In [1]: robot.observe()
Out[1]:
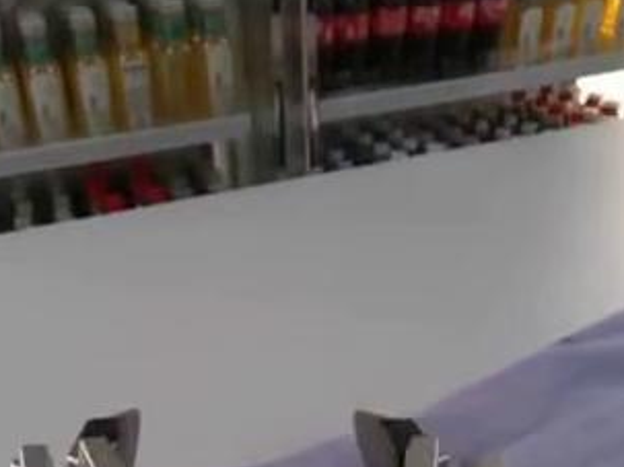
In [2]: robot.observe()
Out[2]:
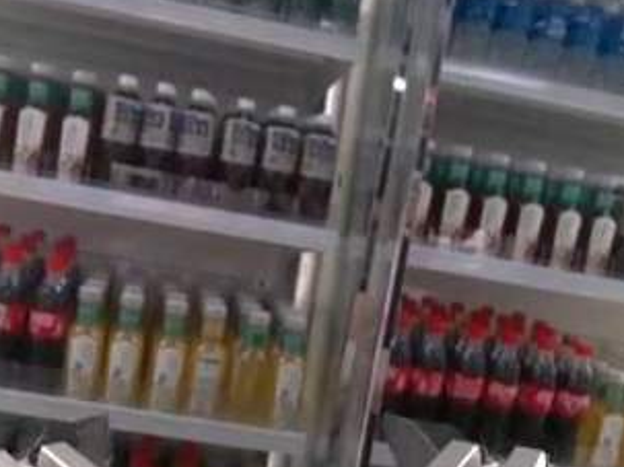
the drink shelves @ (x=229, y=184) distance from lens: 1.202 m
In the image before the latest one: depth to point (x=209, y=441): 0.352 m
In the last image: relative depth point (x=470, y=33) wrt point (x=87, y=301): 0.248 m
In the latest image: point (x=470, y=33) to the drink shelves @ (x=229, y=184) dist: 0.544 m
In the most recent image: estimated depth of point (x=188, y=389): 1.149 m
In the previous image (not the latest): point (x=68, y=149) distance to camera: 1.056 m
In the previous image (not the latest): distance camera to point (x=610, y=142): 0.773 m
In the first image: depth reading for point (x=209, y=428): 0.360 m
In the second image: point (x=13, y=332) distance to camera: 1.065 m
